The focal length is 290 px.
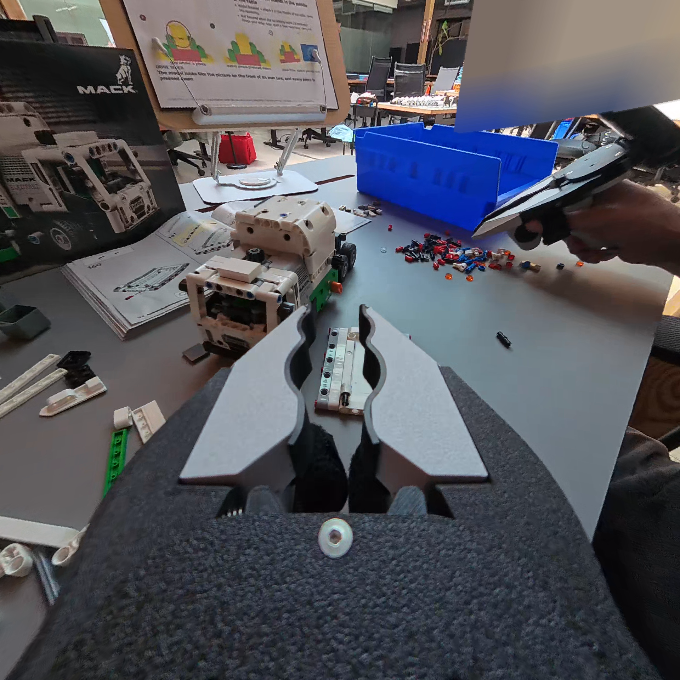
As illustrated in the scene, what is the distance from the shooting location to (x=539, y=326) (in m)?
0.285

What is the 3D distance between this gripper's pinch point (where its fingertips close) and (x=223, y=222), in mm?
354

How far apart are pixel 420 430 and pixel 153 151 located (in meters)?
0.460

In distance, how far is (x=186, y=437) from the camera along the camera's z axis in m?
0.072

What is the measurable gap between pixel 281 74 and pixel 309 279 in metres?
0.436

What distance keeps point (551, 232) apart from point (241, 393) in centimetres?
39.8

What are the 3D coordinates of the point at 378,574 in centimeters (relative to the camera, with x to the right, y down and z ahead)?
(0.6, 3.7, 4.5)

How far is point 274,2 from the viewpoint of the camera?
1.426 ft

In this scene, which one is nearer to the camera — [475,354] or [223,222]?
[475,354]

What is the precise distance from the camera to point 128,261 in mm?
345

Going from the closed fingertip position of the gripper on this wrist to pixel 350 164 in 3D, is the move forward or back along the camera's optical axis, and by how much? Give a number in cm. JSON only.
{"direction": "forward", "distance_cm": 59.3}

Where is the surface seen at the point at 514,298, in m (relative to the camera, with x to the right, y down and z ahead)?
(0.195, -0.047, 0.320)

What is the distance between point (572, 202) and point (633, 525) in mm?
313

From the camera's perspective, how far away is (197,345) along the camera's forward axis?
0.812 feet

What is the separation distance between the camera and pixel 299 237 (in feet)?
0.699

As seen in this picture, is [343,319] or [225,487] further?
[343,319]

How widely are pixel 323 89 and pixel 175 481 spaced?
2.046 ft

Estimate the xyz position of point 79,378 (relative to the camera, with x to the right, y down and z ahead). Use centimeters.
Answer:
(-19.9, 3.0, 21.9)

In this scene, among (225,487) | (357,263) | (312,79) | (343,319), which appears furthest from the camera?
(312,79)

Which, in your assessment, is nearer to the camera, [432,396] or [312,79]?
[432,396]

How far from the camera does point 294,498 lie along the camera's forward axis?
6.35 inches

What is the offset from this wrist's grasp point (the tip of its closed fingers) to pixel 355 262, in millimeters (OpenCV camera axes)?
(20, -86, 218)

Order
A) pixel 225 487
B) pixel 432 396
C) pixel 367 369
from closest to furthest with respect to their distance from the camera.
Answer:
pixel 225 487, pixel 432 396, pixel 367 369

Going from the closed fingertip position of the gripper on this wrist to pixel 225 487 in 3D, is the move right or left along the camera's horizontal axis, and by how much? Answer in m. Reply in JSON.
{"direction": "left", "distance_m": 0.025}

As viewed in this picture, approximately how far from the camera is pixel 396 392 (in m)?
0.086

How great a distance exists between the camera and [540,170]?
0.502m

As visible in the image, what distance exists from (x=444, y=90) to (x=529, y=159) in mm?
5049
